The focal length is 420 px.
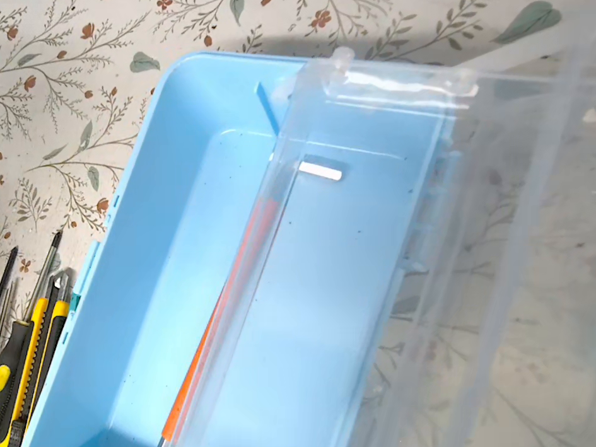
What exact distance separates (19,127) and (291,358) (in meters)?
0.33

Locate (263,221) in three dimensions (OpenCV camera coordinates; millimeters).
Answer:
(-17, 0, 189)

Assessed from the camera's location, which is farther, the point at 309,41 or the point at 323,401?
the point at 309,41

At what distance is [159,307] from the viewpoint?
0.28 meters

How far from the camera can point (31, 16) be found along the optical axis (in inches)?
15.83

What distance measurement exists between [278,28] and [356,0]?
0.172ft

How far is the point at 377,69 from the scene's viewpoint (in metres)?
0.20

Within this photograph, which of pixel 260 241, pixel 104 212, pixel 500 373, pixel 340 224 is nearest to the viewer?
pixel 260 241

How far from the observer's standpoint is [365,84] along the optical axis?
202mm

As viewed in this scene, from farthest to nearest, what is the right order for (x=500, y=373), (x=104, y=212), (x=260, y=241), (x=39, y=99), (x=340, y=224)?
(x=39, y=99)
(x=104, y=212)
(x=340, y=224)
(x=500, y=373)
(x=260, y=241)

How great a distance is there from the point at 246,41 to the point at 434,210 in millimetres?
205

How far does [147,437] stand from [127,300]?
87mm

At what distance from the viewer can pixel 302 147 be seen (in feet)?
0.66

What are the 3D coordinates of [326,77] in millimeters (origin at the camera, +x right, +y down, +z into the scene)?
(9, -58, 202)

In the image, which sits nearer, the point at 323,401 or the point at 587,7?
the point at 323,401

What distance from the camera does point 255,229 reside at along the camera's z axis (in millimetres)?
188

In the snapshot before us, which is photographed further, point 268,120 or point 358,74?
point 268,120

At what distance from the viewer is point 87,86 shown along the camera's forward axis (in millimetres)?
359

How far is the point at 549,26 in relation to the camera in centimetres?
29.7

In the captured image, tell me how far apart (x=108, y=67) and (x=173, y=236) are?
0.18 metres

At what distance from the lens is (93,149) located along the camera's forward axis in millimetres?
338

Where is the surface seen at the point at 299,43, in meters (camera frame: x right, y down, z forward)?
(-0.004, -0.117, 0.326)

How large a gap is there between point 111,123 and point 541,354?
32.0 centimetres
